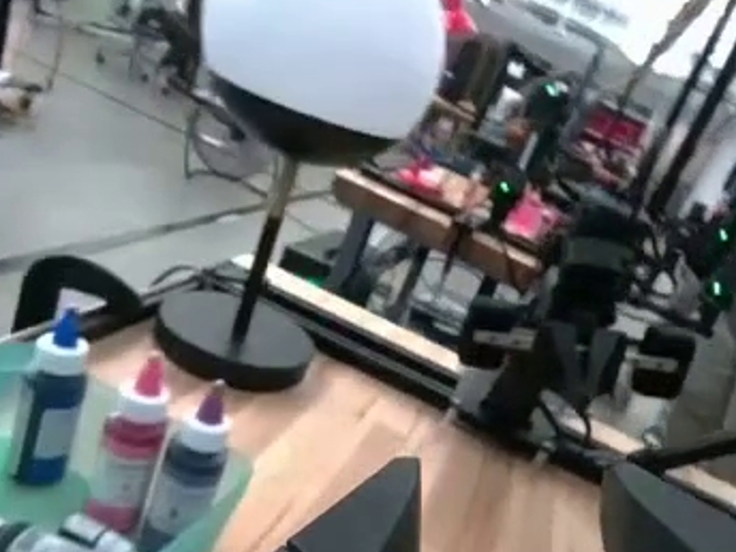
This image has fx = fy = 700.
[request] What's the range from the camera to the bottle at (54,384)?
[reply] 41.1 cm
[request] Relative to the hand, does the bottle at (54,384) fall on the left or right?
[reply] left
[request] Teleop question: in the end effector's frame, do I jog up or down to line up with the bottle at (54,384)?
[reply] down
